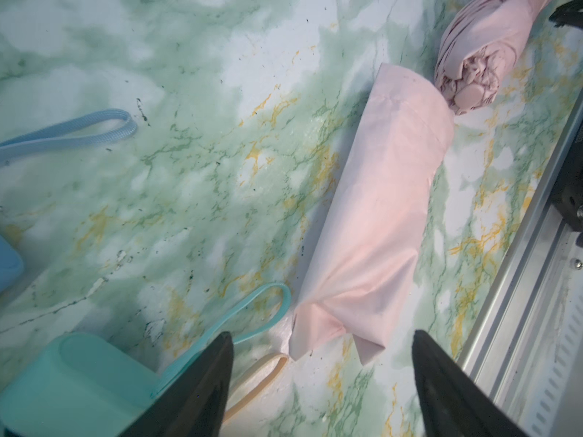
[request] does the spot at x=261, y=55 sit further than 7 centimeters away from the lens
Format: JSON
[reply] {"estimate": true}
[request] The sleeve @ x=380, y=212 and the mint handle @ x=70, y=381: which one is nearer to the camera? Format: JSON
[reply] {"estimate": "mint handle"}
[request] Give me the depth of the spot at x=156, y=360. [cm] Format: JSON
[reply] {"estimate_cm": 14.4}
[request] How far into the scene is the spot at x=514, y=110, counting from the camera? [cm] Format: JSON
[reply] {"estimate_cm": 20.9}
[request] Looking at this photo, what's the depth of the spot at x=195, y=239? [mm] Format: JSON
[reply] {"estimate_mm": 148}
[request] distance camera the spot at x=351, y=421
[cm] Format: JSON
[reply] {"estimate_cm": 17.0}
